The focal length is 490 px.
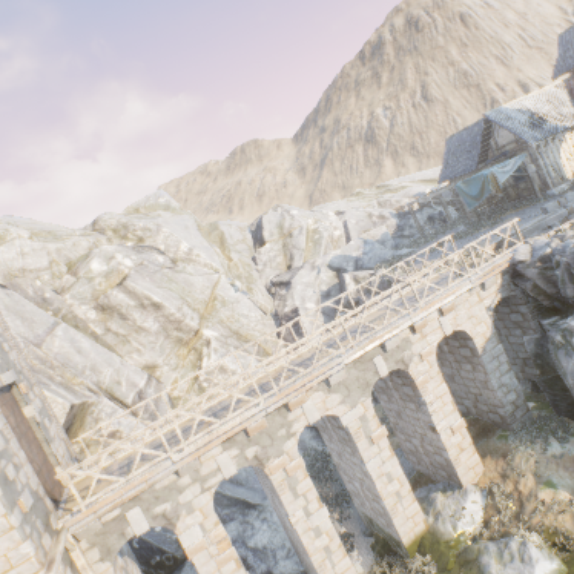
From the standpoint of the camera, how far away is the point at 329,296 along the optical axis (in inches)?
1361

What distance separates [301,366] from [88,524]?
312 inches

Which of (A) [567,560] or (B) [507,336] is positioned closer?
(A) [567,560]

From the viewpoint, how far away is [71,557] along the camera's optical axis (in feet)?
45.0

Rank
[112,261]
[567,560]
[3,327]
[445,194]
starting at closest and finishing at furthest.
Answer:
[567,560], [3,327], [112,261], [445,194]

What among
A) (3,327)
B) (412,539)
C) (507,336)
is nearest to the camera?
(412,539)

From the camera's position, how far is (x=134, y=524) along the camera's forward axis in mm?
14466

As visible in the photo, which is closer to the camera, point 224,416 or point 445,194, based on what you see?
point 224,416

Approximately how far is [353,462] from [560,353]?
8484 millimetres

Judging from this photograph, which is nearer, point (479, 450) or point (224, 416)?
point (224, 416)

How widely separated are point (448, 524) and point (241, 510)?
29.5 feet

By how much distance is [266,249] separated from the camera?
1548 inches

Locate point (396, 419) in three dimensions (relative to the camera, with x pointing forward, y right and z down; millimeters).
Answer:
(20657, 4732, 5586)

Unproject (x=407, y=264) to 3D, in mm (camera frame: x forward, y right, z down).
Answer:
(29453, 7477, -1400)

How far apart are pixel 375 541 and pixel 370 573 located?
1.28m

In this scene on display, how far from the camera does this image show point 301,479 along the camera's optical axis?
16051 mm

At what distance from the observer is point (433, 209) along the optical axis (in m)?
41.0

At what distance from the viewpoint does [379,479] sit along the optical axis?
16.9 m

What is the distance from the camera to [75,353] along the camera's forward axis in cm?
2546

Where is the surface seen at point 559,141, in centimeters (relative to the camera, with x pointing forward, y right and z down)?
(2914, 1718, -913)

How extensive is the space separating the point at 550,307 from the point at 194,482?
1439cm

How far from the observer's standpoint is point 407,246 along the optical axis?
1356 inches

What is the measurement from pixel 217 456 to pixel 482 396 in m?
11.0
